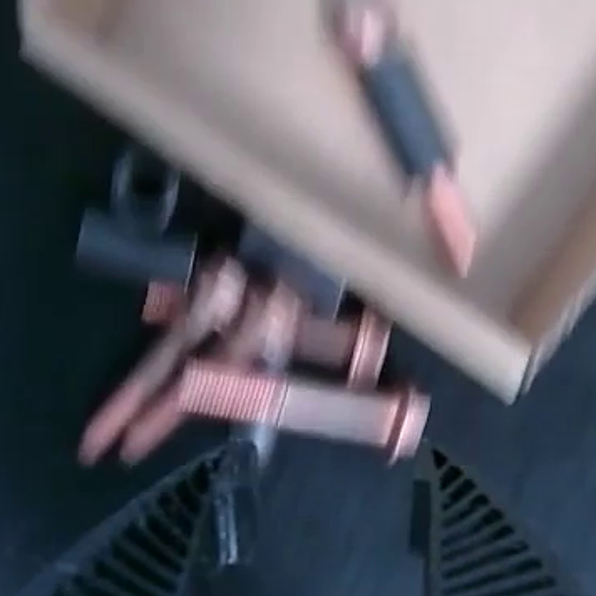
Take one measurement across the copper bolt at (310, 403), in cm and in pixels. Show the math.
Physical size ≈ 7.5 cm
Edges: (184, 374), (422, 429)
Size in pixels = √((422 − 184)² + (429 − 374)²) = 244 px
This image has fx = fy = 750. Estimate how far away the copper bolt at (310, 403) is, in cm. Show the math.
Distance from the camera = focal length × physical size / size in pixels = 750 × 7.5 / 244 = 23.1 cm
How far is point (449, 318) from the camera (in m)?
0.199
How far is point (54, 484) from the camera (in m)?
0.254
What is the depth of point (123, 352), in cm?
24.5
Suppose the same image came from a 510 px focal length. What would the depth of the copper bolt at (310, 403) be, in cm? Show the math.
Distance from the camera = focal length × physical size / size in pixels = 510 × 7.5 / 244 = 15.7 cm
